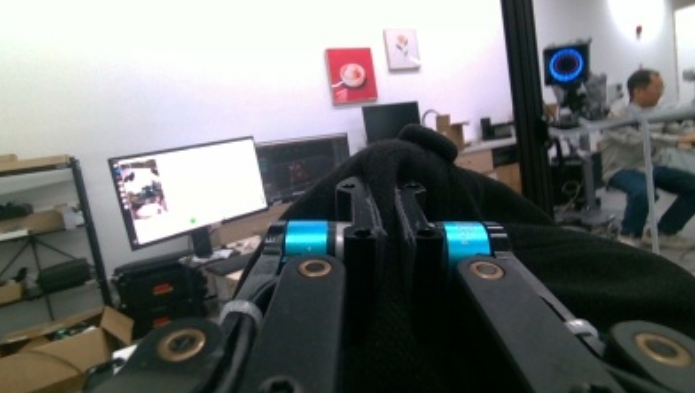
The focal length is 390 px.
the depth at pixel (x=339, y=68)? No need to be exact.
351 centimeters from the camera.

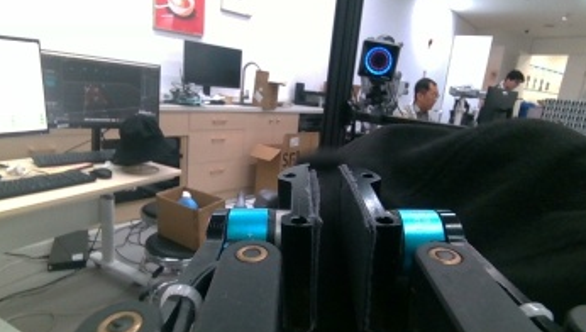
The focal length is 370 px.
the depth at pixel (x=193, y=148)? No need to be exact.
291 centimeters from the camera.

